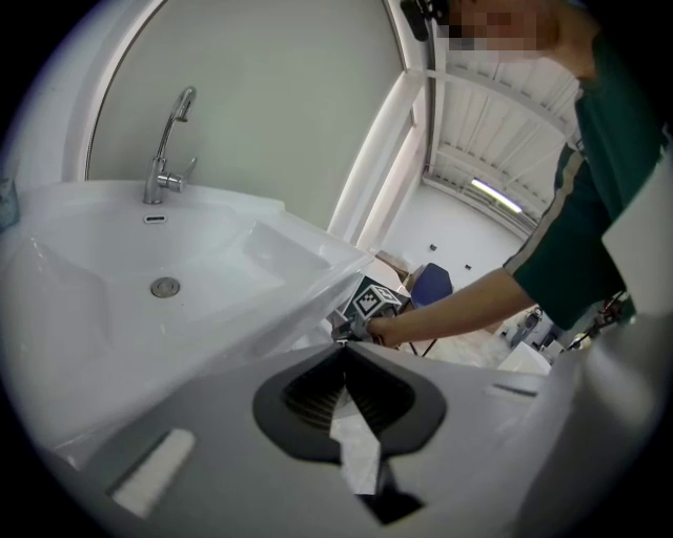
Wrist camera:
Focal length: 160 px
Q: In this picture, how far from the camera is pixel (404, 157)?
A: 1836 millimeters
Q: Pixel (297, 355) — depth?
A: 87 millimeters
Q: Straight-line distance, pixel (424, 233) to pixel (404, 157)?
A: 2273 millimeters
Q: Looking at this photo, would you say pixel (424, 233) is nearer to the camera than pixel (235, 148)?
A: No
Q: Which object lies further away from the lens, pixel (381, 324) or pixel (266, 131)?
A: Pixel (266, 131)
